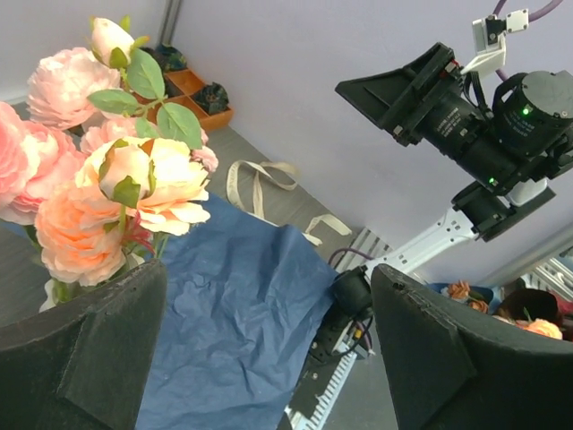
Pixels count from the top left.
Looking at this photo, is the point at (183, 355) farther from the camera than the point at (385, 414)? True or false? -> false
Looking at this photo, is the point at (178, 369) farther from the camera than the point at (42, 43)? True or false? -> false
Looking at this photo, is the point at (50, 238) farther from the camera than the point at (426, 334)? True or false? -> true
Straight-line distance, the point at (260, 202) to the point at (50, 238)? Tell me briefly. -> Estimated: 68.3 cm.
